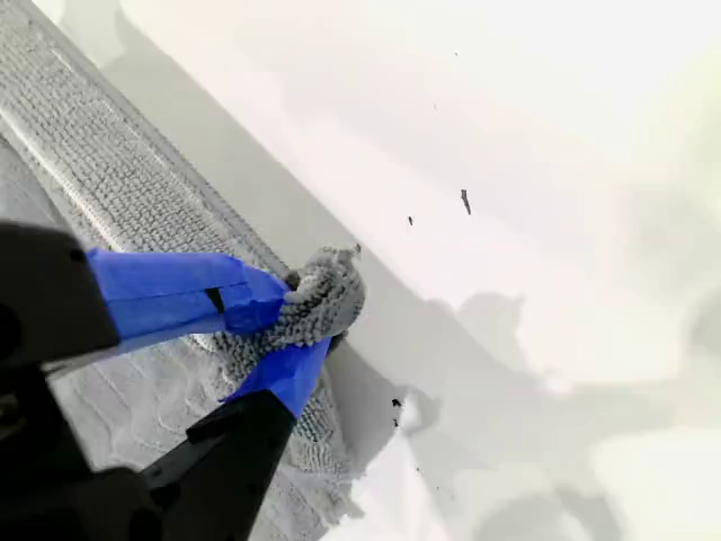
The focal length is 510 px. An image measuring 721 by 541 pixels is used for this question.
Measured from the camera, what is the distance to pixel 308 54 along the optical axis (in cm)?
16.8

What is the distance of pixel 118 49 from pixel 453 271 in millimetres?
153

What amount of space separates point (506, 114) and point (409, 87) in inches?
1.22

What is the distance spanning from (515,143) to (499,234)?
28 millimetres

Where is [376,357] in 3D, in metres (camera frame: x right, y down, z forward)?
(0.005, 0.033, 0.192)

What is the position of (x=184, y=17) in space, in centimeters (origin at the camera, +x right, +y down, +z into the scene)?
(-6.4, -9.0, 18.3)

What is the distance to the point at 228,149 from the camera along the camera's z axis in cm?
19.2

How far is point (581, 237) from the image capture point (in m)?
0.15

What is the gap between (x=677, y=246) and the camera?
5.46 inches

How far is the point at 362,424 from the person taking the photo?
0.20 meters

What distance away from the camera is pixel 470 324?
172 millimetres

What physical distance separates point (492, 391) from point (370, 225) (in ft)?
0.23

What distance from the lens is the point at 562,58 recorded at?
0.454ft

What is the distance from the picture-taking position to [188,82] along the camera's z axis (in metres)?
0.19

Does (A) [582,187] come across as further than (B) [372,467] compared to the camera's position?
No

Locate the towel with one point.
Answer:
(101, 170)
